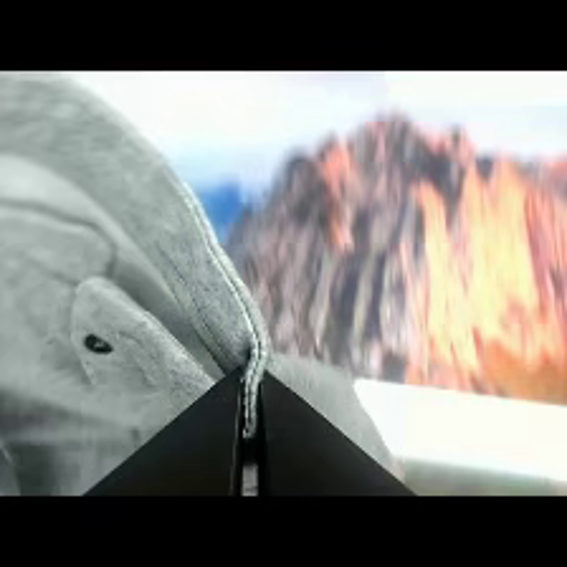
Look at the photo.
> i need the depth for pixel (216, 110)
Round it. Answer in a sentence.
It's about 97cm away.
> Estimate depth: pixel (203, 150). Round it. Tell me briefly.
94cm.
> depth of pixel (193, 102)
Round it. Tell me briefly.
Roughly 98cm from the viewpoint.
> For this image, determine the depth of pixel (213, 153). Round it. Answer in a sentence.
Pixel (213, 153) sits about 94cm away.
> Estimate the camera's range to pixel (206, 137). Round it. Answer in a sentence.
The camera is 95cm from pixel (206, 137).
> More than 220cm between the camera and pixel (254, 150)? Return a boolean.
false
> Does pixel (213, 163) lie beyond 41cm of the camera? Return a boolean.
true
